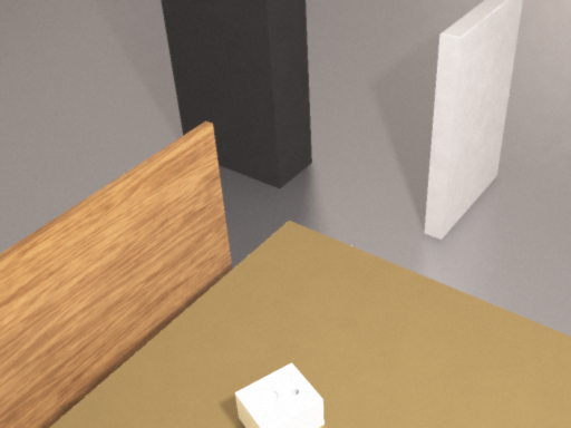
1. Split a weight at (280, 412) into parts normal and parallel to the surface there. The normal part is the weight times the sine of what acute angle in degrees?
90
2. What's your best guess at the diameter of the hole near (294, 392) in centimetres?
1.5
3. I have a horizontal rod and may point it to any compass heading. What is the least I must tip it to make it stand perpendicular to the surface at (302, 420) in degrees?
0
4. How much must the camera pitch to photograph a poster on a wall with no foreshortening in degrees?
37
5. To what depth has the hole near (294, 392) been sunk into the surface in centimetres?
1.5
